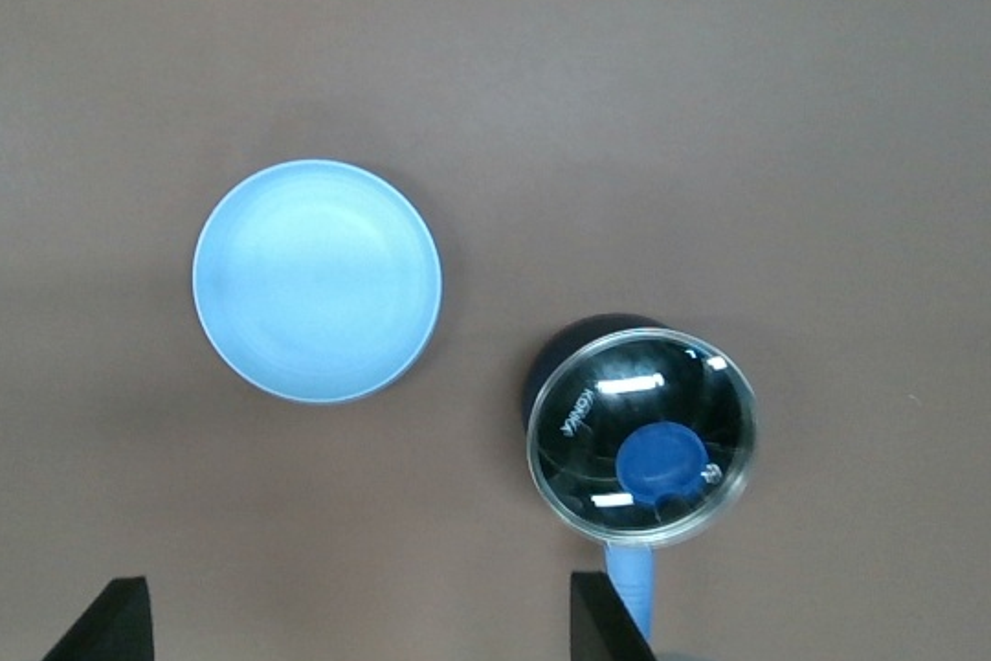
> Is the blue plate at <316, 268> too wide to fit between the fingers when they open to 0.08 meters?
Yes
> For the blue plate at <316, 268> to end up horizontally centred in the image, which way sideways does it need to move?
right
